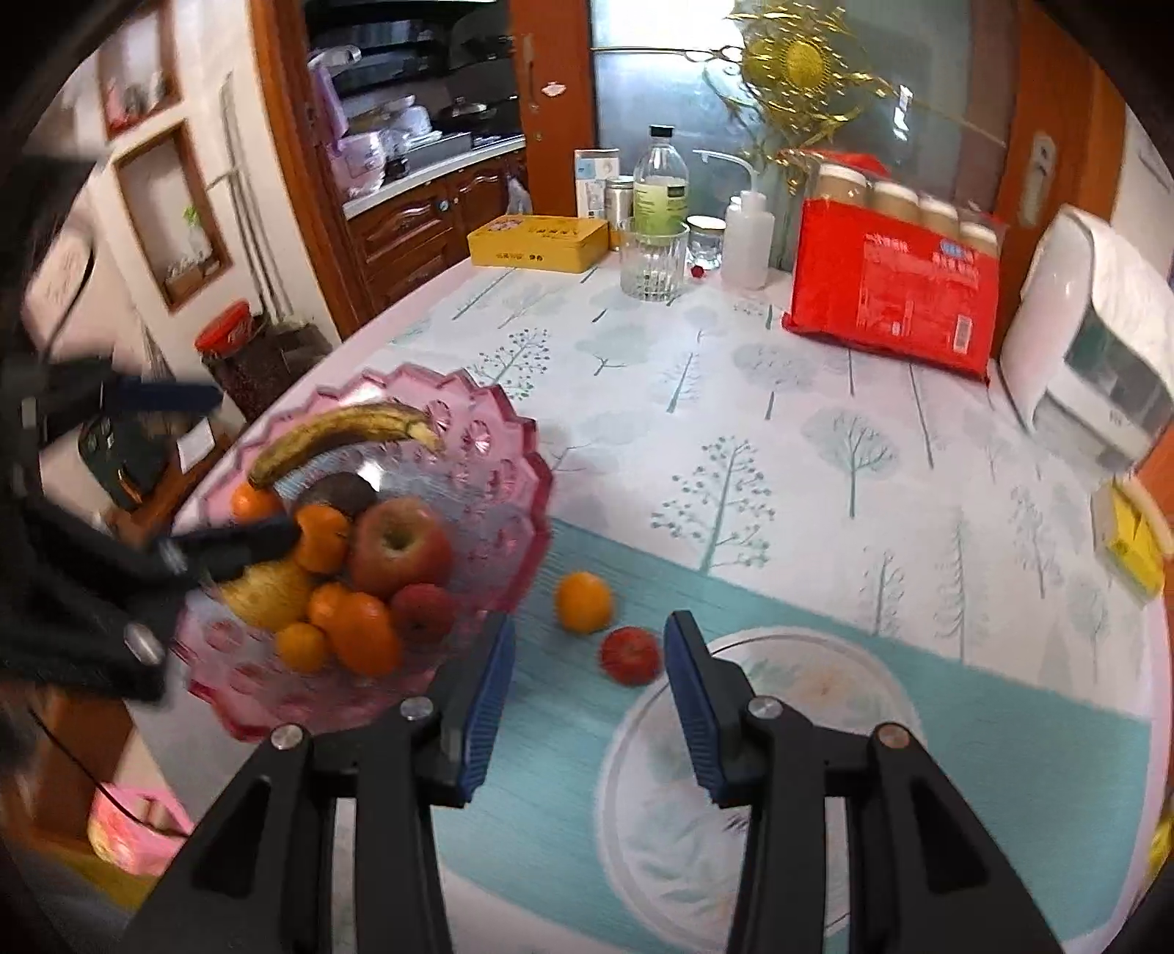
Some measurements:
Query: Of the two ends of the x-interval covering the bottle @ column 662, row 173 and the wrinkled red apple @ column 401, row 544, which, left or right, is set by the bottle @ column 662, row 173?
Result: right
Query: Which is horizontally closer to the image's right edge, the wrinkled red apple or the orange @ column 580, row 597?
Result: the orange
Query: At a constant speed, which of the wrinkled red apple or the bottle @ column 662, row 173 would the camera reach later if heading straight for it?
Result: the bottle
